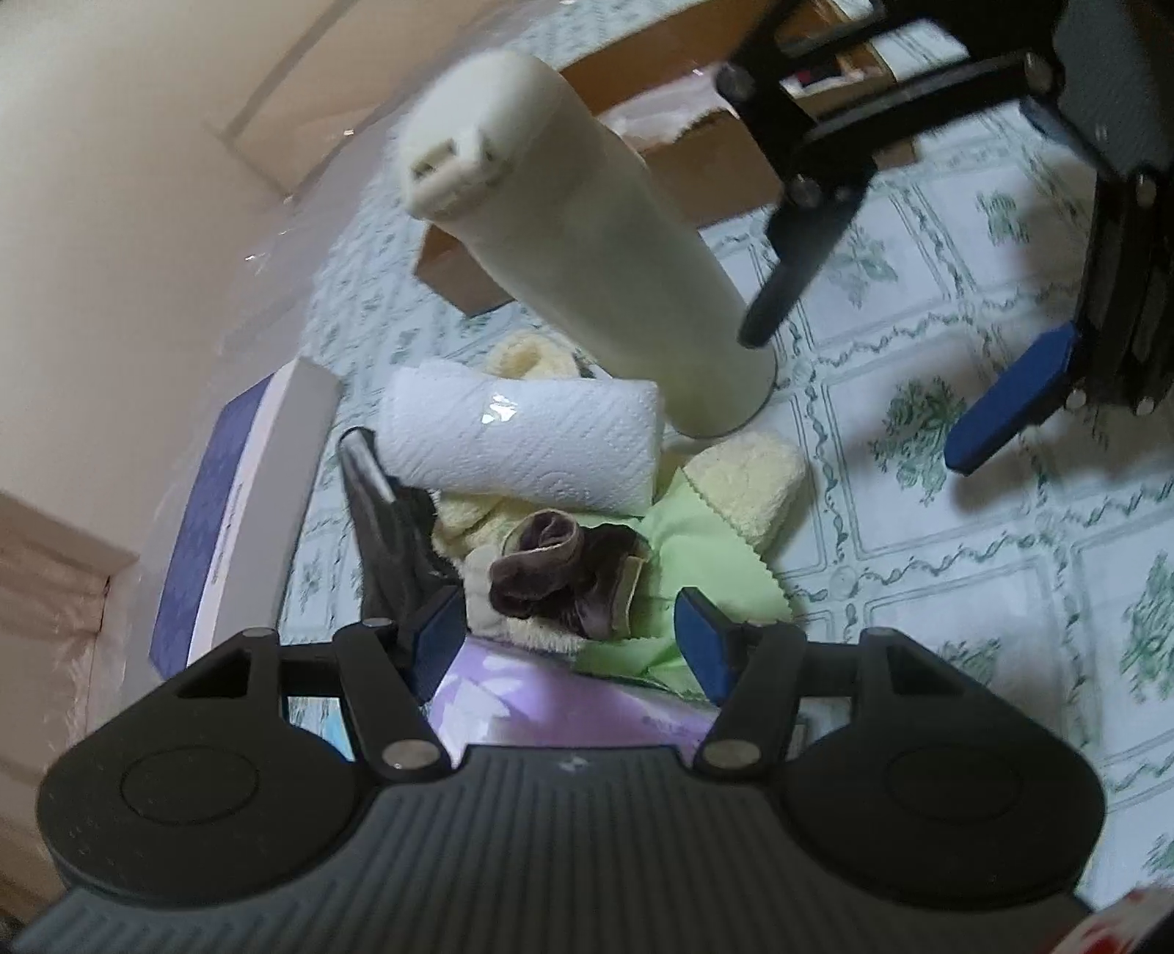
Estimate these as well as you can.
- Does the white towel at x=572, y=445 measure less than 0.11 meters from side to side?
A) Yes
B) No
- A
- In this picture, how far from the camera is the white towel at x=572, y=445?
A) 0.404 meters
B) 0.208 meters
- B
